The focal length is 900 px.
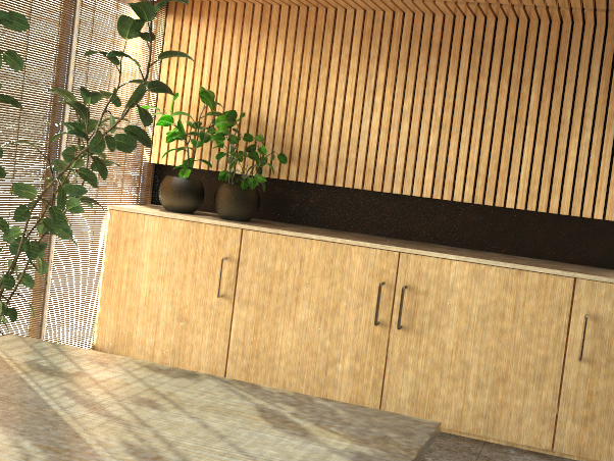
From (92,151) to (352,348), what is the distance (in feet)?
8.85

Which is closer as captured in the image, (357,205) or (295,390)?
(295,390)

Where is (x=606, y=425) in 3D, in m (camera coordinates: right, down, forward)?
(2.01, 1.31, 6.15)

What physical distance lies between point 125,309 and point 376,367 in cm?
210

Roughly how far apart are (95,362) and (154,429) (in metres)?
0.82

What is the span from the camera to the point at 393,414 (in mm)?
3260

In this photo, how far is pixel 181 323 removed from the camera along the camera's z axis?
7.12m

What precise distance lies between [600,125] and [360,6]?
6.70 ft

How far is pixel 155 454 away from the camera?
8.28 ft

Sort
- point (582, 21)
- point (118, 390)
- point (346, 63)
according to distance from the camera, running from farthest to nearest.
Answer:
point (346, 63), point (582, 21), point (118, 390)

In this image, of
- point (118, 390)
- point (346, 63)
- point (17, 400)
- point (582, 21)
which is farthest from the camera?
point (346, 63)

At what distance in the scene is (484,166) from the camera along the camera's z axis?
6.94m

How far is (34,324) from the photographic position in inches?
258

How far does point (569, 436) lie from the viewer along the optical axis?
20.4 ft

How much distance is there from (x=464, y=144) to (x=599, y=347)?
1.83 meters

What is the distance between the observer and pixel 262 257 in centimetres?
689

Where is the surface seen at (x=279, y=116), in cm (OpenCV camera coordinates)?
(-22, -94, 745)

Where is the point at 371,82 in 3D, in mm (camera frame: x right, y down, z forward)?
(516, -1184, 7197)

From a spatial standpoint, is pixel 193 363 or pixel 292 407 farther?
pixel 193 363

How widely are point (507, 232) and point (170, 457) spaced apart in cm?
502

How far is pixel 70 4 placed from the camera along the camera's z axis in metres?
6.40

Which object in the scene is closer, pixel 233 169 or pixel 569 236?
pixel 569 236

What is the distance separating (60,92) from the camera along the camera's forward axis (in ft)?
20.0
